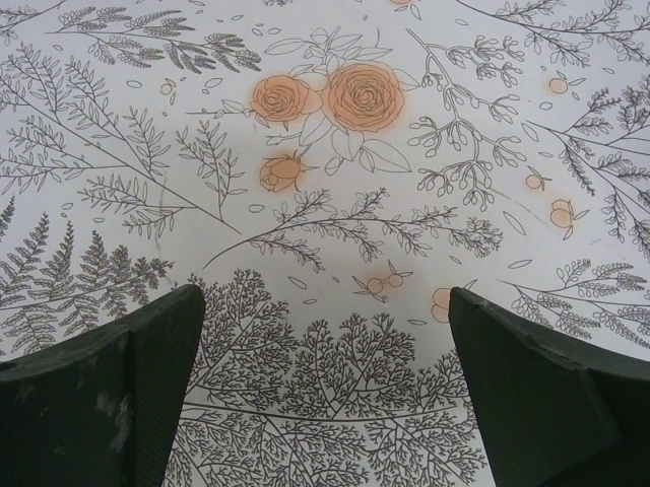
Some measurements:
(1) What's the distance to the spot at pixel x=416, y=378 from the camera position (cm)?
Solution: 16.2cm.
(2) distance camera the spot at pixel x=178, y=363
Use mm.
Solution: 126mm.
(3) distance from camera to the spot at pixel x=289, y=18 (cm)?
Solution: 20.7cm.
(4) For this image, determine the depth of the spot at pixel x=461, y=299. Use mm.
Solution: 132mm.
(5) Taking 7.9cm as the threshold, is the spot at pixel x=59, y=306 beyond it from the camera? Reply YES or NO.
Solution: YES.
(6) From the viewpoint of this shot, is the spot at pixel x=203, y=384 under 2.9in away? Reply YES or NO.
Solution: NO.
